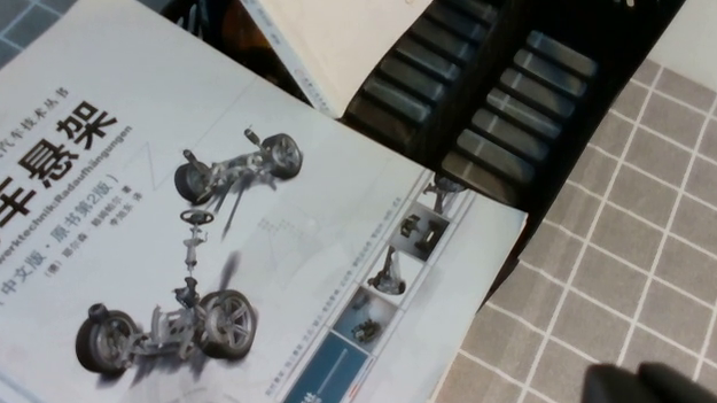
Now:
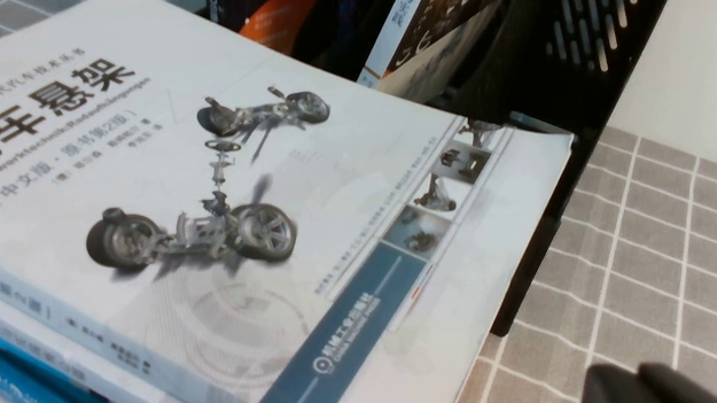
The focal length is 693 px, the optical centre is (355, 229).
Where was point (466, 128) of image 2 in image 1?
[431, 186]
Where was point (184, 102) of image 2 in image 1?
[162, 160]
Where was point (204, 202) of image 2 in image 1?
[177, 292]
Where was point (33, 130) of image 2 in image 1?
[25, 209]
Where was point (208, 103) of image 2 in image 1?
[185, 159]
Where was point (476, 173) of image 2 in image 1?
[431, 248]
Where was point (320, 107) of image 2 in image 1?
[293, 155]
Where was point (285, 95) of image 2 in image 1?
[260, 141]
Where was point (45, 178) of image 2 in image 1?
[38, 271]
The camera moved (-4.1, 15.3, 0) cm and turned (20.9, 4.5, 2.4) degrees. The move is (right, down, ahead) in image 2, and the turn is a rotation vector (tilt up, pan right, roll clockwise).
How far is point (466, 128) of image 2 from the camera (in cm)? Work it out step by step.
Same point in image 1: (431, 186)
Lens distortion: small
Corrected for the turn = (431, 186) rotated by (-20.9, -4.5, -2.4) degrees = (381, 443)
Parallax in y = 443 − 128 = 315 px
Pixels from centre = 443 − 229 = 214 px
Depth = (focal length × move down − pixels from centre × move ahead) / parallax = (693 × 15.3 − 214 × 0) / 315 = (10602.9 − 0) / 315 = 10602.9 / 315 = 33.7 cm
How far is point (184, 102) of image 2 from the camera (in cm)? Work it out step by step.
Same point in image 1: (162, 160)
Lens distortion: small
Corrected for the turn = (162, 160) rotated by (-20.9, -4.5, -2.4) degrees = (96, 429)
Parallax in y = 429 − 102 = 327 px
Pixels from centre = 429 − 229 = 200 px
Depth = (focal length × move down − pixels from centre × move ahead) / parallax = (693 × 15.3 − 200 × 0) / 327 = (10602.9 − 0) / 327 = 10602.9 / 327 = 32.4 cm
